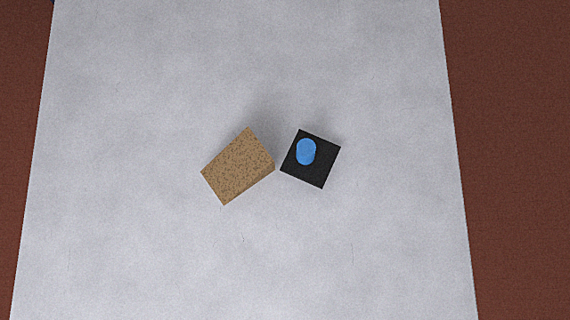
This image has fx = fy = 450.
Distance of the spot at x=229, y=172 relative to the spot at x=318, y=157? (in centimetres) 13 centimeters
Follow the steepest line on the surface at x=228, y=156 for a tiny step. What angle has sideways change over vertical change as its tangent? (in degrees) 63 degrees
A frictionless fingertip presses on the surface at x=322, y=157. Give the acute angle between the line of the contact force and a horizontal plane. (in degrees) 90 degrees
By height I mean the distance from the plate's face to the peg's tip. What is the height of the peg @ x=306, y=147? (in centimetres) 4 centimeters
